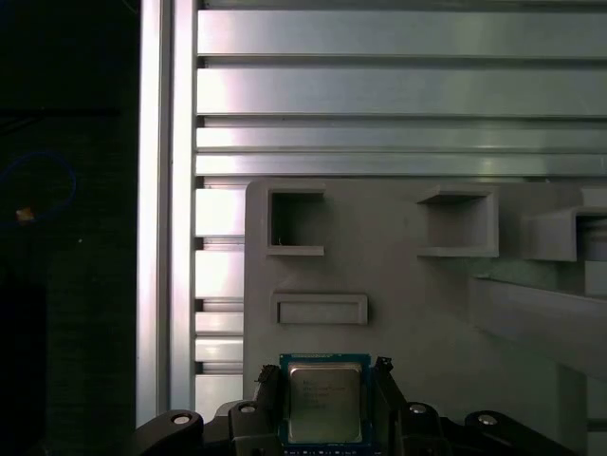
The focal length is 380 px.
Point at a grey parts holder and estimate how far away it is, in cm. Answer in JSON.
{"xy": [557, 235], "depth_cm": 21.0}
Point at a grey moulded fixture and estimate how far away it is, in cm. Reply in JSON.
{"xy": [460, 216], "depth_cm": 23.3}
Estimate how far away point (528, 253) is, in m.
0.235
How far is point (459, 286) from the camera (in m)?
0.238
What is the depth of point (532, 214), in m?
0.238
